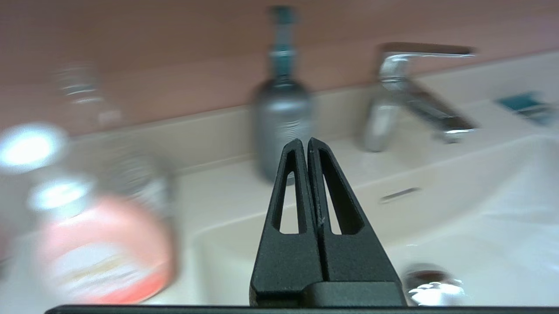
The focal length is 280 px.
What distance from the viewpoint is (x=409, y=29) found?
1.573 feet

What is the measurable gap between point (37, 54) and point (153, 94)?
5.20 inches

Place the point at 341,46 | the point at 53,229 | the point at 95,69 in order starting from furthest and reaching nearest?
the point at 341,46 → the point at 95,69 → the point at 53,229

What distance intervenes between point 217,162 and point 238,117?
0.282 ft

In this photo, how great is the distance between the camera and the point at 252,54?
417mm

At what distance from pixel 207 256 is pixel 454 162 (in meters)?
0.409

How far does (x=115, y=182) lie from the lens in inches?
14.76

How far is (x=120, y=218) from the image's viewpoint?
11.45 inches

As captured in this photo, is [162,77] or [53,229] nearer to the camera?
[53,229]

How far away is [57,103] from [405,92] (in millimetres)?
469

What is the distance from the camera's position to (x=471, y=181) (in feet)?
1.601

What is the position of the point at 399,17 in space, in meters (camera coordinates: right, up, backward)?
(0.197, 0.238, -0.460)

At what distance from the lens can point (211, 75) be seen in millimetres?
417

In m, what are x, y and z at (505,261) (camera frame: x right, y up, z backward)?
(0.324, -0.144, -0.402)

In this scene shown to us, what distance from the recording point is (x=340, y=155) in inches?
18.66

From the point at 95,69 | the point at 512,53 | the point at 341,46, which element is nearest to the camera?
the point at 95,69

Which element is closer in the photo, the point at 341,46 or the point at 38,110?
the point at 38,110

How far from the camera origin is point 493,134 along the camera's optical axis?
500 millimetres

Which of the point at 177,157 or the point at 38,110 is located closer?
the point at 38,110

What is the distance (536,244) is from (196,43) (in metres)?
0.569

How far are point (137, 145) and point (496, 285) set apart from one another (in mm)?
518

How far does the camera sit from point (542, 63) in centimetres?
62.2

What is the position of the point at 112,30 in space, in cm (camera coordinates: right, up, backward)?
(-20.5, 16.0, -34.1)
